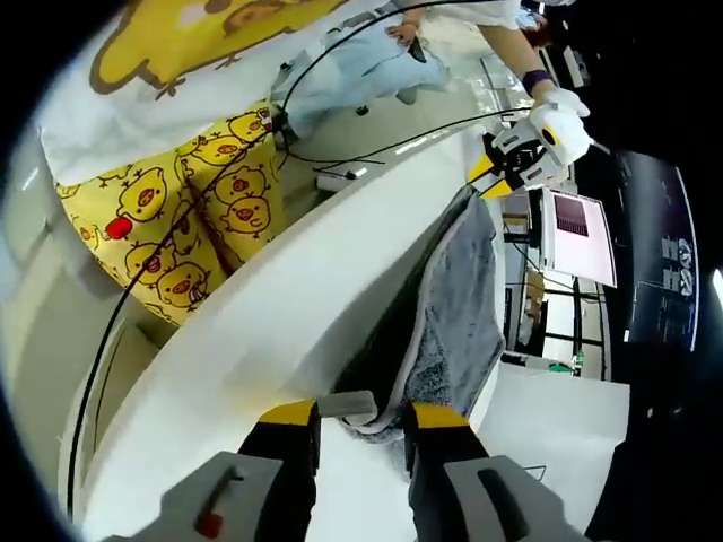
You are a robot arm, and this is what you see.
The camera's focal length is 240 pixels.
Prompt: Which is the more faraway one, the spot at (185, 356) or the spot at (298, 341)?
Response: the spot at (298, 341)

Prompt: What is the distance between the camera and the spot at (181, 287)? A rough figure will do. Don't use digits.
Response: twenty-six centimetres

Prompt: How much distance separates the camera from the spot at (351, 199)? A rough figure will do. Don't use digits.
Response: thirteen centimetres

